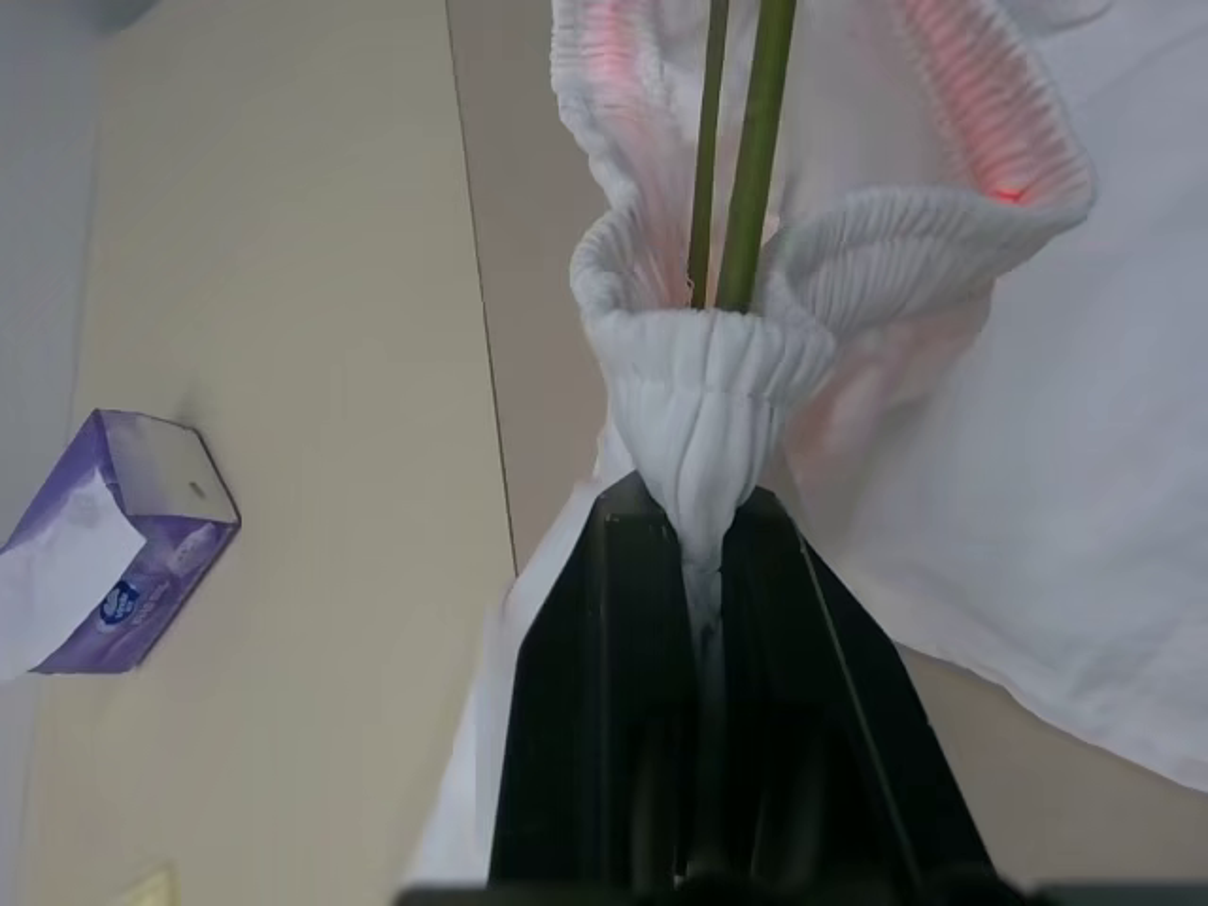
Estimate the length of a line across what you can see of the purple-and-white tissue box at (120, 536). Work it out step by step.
True size ≈ 14.8 cm
Edge pixels: (32, 669), (192, 429)
Size in pixels = √((192 − 32)² + (669 − 429)²) = 288 px
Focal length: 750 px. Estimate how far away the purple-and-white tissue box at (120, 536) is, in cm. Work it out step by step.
Distance = focal length × true size ÷ size in pixels = 750 × 14.8 ÷ 288 = 38.5 cm
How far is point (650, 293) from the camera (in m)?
0.09
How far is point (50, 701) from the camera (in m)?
0.46
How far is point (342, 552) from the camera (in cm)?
35.8
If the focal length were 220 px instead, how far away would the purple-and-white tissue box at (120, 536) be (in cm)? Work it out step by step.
Distance = focal length × true size ÷ size in pixels = 220 × 14.8 ÷ 288 = 11.3 cm
